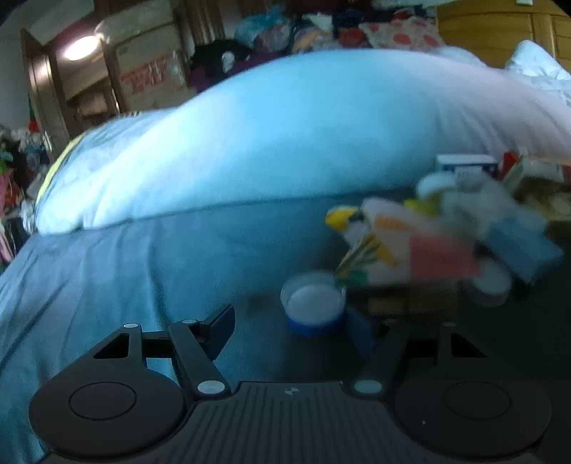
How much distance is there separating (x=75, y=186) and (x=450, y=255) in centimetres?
70.5

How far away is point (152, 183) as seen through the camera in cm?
36.6

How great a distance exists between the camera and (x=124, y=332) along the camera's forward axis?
0.271 feet

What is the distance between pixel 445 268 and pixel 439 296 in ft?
0.080

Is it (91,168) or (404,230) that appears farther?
(91,168)

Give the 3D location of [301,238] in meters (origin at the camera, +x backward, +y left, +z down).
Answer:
(-0.240, -0.006, -0.003)

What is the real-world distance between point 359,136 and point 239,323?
231 millimetres

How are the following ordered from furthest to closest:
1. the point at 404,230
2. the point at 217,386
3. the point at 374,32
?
the point at 374,32 > the point at 404,230 > the point at 217,386

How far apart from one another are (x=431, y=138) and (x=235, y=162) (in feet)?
0.786

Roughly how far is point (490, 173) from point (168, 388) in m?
0.312

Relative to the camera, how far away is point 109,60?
3.794 ft

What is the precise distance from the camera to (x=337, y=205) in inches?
11.22

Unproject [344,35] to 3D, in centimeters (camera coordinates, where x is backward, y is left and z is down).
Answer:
(-117.0, -28.6, -118.2)

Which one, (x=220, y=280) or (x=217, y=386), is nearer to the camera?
(x=217, y=386)

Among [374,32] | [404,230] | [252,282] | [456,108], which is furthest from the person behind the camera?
[374,32]

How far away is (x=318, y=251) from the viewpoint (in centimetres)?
22.1

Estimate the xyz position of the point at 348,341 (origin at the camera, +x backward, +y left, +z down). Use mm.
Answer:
(-145, -31, 57)

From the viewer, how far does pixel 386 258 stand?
13.7 centimetres

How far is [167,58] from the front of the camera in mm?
1179

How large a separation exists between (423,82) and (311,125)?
0.500ft

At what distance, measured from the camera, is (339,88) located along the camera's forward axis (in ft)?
0.928

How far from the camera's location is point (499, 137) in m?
0.236

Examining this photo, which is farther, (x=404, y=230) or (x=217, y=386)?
(x=404, y=230)
